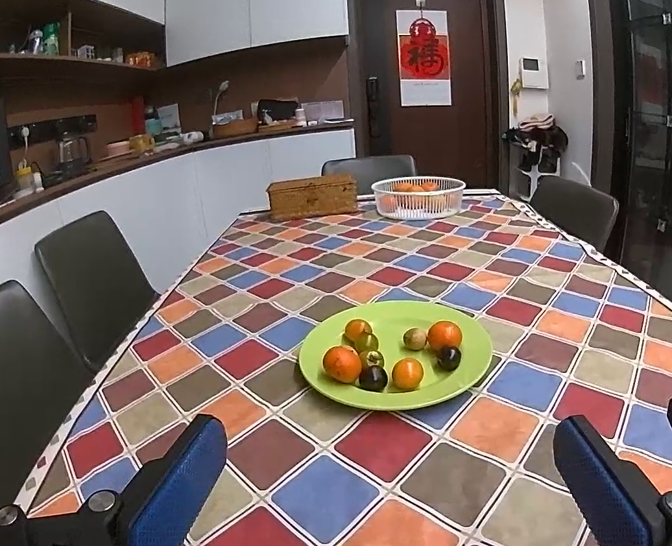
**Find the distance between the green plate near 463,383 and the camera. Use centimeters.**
36.5 centimeters.

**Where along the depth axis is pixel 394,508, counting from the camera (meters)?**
0.264 meters.

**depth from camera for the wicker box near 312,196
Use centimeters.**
111.8 centimeters.

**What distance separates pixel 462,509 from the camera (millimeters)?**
252 millimeters.

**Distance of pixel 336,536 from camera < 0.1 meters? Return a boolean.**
False

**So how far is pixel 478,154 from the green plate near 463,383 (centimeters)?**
243.9 centimeters.

